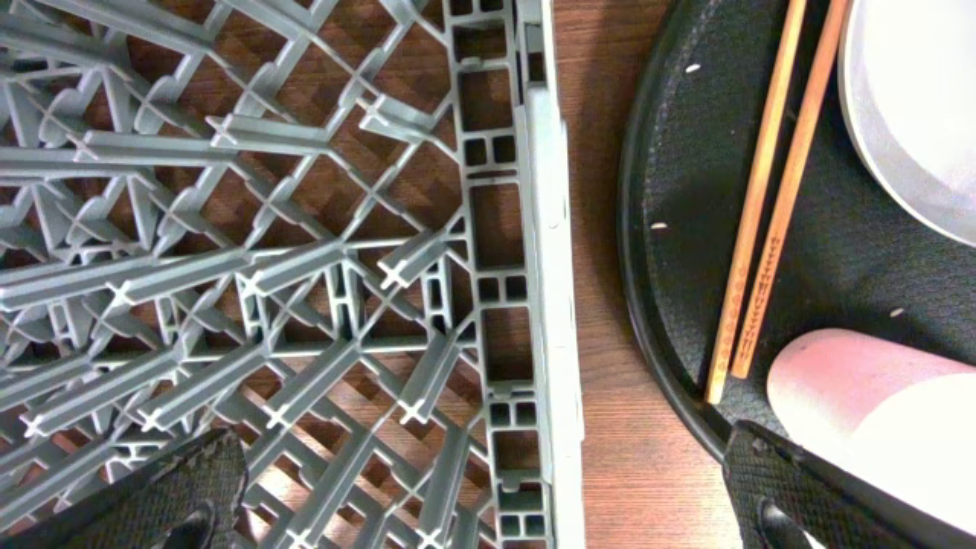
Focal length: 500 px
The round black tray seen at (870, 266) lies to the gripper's right.
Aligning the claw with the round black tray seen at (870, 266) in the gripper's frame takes 0.187m right and 0.029m down.
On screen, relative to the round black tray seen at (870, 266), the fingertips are lower.
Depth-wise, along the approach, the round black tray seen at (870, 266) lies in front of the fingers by 0.147m.
